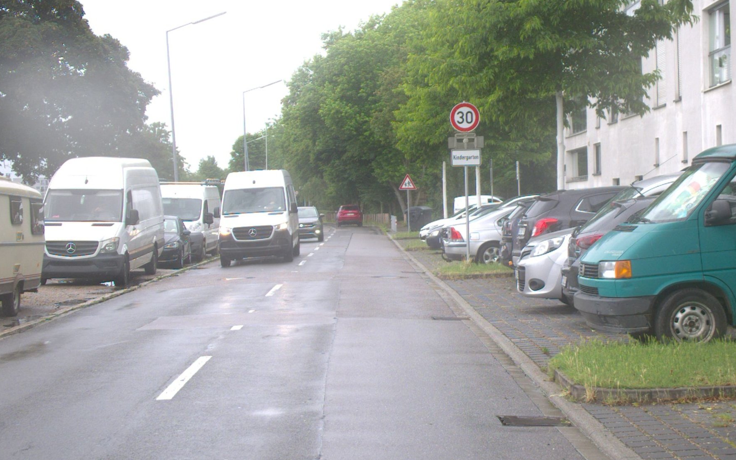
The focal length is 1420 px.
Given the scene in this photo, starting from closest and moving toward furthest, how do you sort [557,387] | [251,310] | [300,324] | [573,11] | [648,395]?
1. [648,395]
2. [557,387]
3. [300,324]
4. [251,310]
5. [573,11]

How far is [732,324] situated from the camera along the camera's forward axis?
41.8ft

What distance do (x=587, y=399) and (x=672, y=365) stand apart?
0.80 metres

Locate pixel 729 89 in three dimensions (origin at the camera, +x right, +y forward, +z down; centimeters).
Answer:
(973, 3826, -377)

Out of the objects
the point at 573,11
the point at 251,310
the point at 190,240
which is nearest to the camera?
the point at 251,310

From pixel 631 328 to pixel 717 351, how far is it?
1.37 meters

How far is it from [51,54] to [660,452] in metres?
56.3

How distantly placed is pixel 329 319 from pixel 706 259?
6.32m

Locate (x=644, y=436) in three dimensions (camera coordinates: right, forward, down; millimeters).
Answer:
(1742, 8957, 1289)

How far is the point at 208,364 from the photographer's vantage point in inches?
514

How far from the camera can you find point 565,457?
8.38 metres

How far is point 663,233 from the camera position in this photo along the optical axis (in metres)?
12.8

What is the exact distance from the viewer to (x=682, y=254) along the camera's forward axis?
12748 millimetres

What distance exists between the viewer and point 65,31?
216ft

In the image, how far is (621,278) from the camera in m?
13.0

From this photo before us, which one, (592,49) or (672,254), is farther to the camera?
(592,49)

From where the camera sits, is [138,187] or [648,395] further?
[138,187]

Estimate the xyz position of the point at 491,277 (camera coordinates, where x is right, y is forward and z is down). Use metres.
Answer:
(2.30, 26.44, 0.88)

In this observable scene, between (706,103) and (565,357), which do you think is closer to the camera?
(565,357)

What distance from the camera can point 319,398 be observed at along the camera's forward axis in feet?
35.2

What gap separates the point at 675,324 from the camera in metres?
12.7

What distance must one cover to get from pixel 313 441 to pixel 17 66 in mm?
54658

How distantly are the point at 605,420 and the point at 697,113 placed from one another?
33697 millimetres
